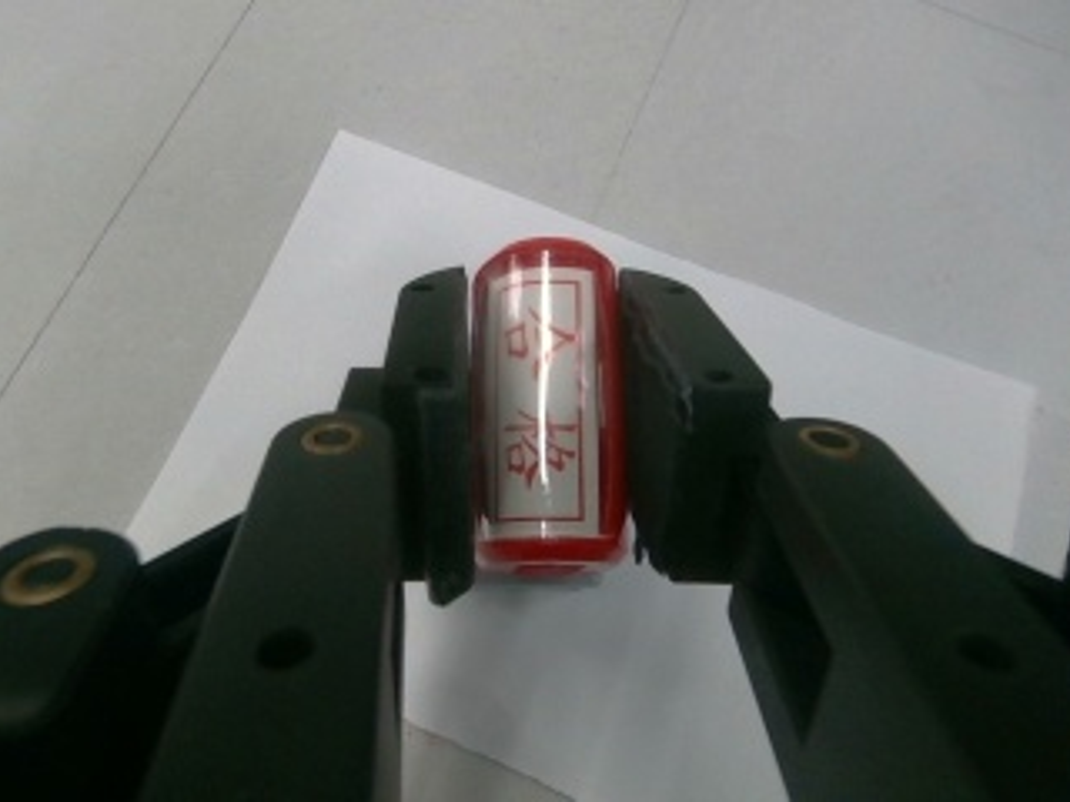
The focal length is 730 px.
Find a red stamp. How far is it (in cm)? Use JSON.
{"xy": [543, 409], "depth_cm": 10.1}
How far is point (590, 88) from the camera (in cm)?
16.2
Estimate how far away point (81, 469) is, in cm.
13.6
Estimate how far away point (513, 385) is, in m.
0.102
